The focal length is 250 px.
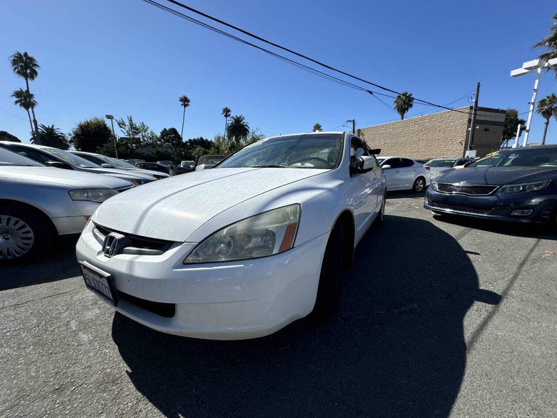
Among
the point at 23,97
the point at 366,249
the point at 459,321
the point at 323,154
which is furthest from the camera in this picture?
the point at 23,97

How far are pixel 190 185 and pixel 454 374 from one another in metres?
2.05

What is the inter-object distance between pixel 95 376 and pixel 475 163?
683cm

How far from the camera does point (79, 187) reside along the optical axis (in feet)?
9.38

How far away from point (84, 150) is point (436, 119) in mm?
47768

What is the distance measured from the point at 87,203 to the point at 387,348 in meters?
3.31

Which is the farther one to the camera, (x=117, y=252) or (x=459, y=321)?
(x=459, y=321)

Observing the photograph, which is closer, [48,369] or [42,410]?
[42,410]

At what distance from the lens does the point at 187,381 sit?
1356 mm

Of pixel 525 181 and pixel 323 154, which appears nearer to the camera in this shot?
pixel 323 154

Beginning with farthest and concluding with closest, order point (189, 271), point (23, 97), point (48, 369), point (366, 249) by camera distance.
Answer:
point (23, 97), point (366, 249), point (48, 369), point (189, 271)

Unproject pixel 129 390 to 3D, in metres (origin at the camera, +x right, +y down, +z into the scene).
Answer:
(-0.79, 0.96, 1.31)

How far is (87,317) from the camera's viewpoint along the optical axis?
6.29ft

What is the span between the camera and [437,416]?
3.77ft

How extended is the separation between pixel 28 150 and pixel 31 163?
1.49 metres

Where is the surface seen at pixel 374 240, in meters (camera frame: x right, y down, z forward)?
(1.45, 0.47, 3.74)

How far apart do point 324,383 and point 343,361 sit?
0.21m

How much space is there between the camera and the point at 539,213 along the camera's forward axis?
3.68 m

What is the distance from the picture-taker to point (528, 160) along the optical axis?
4.55 m

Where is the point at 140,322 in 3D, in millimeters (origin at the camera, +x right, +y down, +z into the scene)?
(-720, 591, 1294)

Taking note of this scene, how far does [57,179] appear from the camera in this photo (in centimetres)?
286

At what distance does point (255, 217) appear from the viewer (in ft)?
4.38

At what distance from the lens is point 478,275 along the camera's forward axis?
2.58 m
